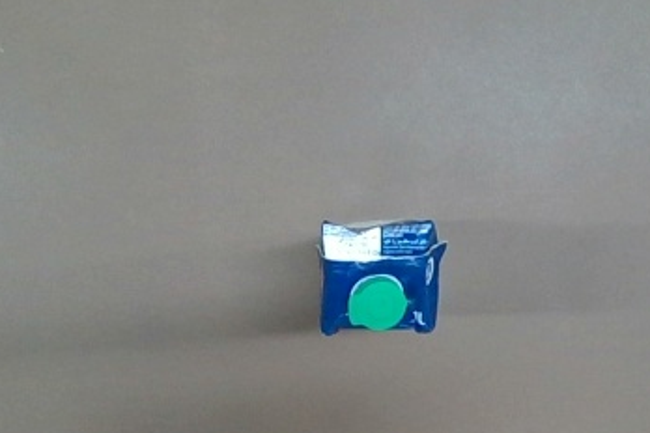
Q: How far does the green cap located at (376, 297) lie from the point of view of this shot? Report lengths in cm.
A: 42.1 cm
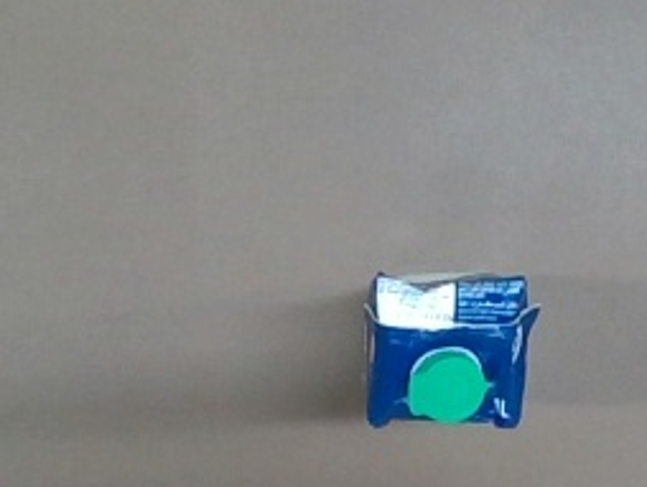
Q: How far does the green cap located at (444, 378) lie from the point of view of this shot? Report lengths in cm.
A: 42.6 cm
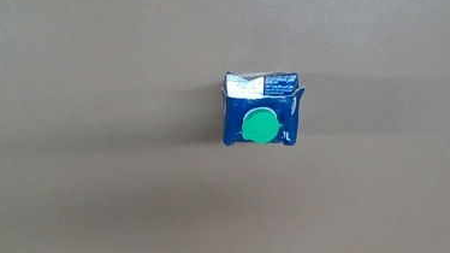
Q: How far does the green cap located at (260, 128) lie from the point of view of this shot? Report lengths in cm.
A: 42.5 cm
